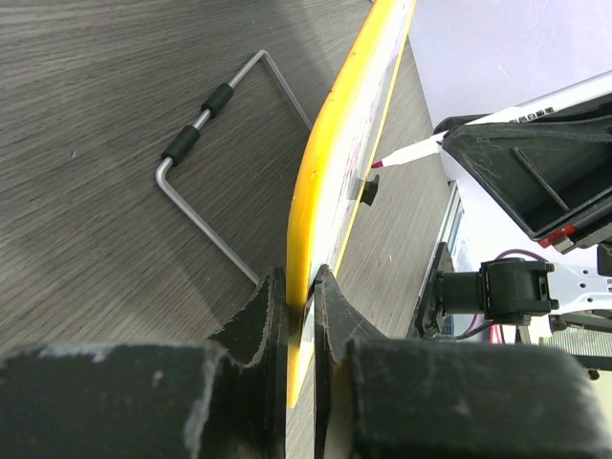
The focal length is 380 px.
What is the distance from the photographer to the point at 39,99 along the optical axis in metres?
0.160

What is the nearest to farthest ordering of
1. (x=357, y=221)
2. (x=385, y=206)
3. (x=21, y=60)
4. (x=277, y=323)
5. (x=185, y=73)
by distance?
(x=277, y=323) < (x=21, y=60) < (x=185, y=73) < (x=357, y=221) < (x=385, y=206)

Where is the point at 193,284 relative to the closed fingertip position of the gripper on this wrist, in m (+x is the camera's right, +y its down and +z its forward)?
(-0.061, 0.012, 0.065)

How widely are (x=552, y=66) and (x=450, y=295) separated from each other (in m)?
0.409

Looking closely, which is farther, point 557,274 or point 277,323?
point 557,274

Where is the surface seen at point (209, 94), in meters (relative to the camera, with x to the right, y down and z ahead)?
(-0.063, -0.089, 0.243)

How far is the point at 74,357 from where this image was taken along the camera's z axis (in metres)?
0.033

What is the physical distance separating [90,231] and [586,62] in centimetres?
72.7

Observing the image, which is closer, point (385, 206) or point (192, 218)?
point (192, 218)

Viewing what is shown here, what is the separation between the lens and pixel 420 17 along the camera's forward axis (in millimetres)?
632

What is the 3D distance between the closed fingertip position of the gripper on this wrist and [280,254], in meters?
0.135

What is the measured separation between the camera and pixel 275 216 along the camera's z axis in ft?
0.930

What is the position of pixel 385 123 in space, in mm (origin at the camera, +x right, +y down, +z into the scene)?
(105, -143, 498)

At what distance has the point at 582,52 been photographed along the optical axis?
1.894 ft

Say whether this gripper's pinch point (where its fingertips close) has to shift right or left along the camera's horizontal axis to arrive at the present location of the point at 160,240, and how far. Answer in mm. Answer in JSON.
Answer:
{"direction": "left", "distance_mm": 75}

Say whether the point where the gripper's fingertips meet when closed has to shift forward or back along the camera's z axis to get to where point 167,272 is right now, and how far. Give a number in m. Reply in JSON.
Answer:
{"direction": "forward", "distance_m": 0.053}

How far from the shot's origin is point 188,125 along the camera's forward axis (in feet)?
0.718

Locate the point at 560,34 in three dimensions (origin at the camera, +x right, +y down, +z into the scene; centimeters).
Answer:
(39.4, -30.5, 57.6)

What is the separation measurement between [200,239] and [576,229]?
0.217 metres

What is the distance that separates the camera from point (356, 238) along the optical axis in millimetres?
387

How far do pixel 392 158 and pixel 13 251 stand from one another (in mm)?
183

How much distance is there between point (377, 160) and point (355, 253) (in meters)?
0.139

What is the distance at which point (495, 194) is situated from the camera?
0.211 meters

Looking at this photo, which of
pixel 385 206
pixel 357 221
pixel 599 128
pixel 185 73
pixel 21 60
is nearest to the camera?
pixel 21 60

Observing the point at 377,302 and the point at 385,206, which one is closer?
the point at 377,302

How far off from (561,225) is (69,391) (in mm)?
243

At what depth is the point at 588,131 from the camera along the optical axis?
0.610 ft
